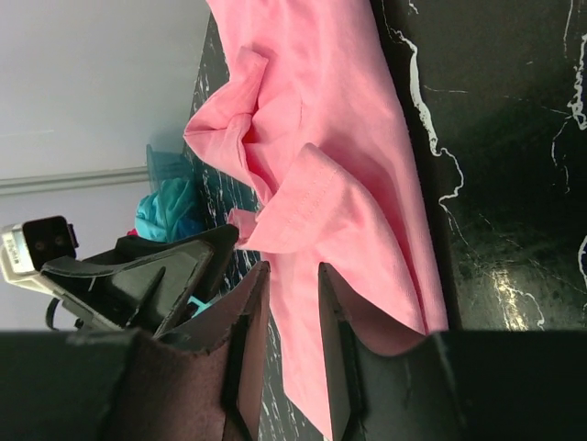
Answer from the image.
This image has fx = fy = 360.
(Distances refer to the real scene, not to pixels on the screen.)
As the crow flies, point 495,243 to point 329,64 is 4.6 inches.
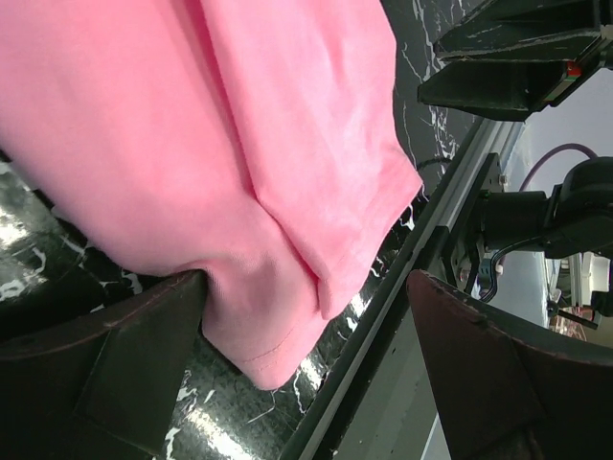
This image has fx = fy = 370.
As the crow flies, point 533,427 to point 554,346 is 0.7 inches.
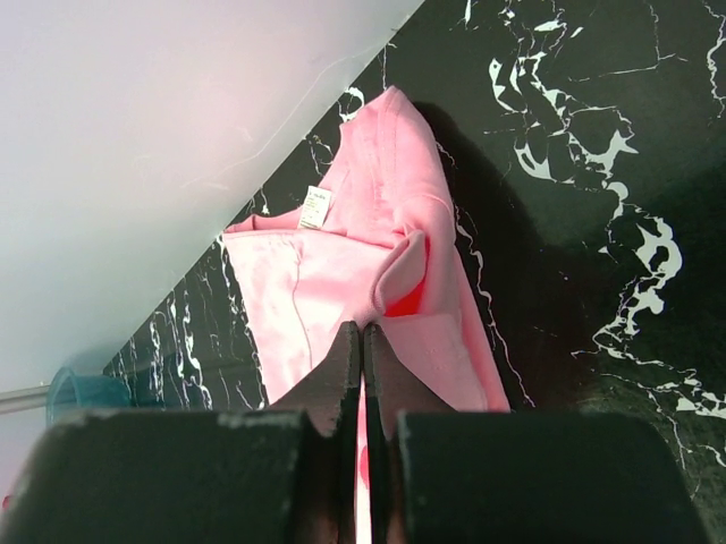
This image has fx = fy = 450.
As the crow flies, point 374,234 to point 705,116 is 7.1 inches.
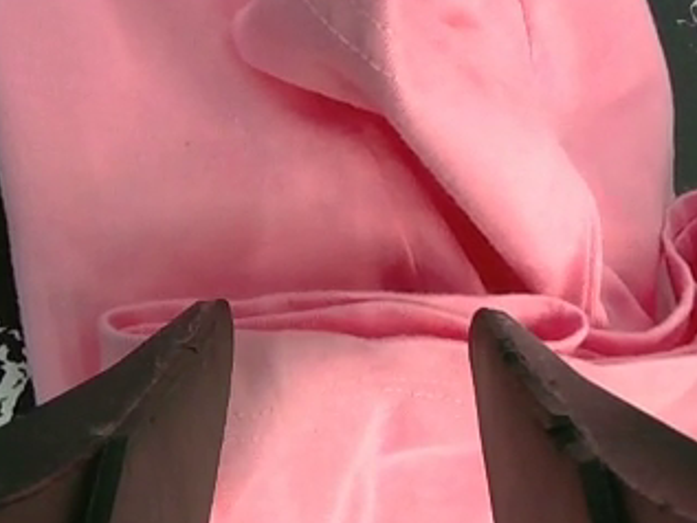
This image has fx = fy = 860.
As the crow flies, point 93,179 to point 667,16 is 9.7 inches.
